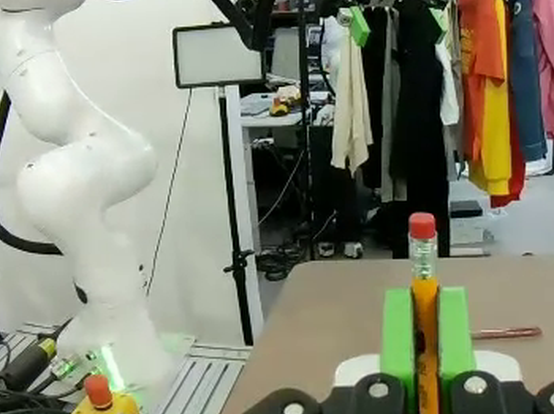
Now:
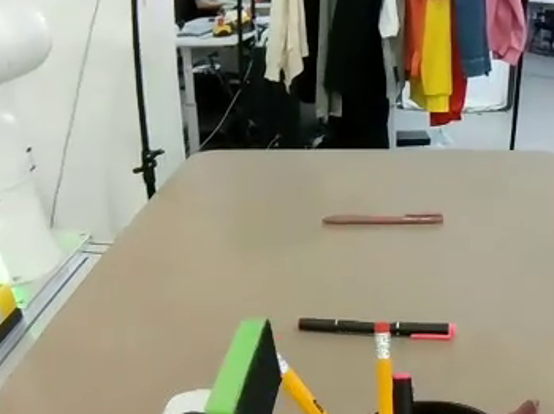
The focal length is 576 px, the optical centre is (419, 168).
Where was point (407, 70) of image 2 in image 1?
[467, 154]
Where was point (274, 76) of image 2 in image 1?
[340, 164]
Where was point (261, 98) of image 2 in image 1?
[318, 175]
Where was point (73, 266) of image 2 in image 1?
[184, 371]
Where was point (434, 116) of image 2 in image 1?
[494, 198]
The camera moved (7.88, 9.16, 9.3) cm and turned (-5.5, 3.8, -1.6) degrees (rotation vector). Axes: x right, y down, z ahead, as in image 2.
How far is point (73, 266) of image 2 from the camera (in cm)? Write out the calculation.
Match in image 1: (184, 371)
Lens distortion: too large to triangulate
Depth by eye ≈ 77.3 cm
